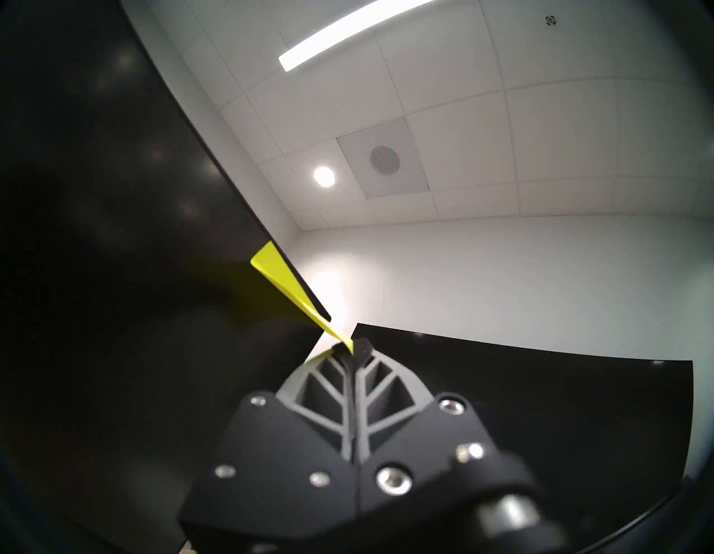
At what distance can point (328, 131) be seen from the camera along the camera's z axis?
6.794 ft

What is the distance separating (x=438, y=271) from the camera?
6.058ft

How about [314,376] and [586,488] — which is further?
[586,488]

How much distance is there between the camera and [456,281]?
1.718 m

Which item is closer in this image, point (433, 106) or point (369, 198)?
point (433, 106)

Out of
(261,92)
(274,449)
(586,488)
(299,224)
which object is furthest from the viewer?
(299,224)

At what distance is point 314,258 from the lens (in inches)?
106.21

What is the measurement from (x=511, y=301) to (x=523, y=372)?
0.490 meters

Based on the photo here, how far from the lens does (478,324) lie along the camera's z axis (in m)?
1.450

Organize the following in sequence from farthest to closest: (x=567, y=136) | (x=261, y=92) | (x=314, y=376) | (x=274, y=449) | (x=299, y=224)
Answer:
1. (x=299, y=224)
2. (x=261, y=92)
3. (x=567, y=136)
4. (x=314, y=376)
5. (x=274, y=449)

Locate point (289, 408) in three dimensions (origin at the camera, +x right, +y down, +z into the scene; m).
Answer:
(-0.019, 0.039, 0.077)

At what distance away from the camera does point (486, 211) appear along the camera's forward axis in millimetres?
1974

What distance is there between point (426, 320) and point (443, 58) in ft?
4.966

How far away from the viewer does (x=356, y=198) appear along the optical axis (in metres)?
2.478

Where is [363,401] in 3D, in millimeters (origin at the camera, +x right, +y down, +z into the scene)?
(3, 40, 84)

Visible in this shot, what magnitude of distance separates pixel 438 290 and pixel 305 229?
199.7 centimetres

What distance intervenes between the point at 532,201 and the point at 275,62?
208.9 centimetres

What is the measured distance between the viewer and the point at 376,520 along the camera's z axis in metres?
0.045

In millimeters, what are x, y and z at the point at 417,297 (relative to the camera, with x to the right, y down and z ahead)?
(416, 143, 1780)

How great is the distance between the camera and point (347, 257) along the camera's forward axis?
2452 millimetres

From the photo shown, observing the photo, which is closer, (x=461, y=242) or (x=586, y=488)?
(x=586, y=488)

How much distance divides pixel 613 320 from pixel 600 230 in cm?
67.8

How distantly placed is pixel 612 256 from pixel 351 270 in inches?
70.55
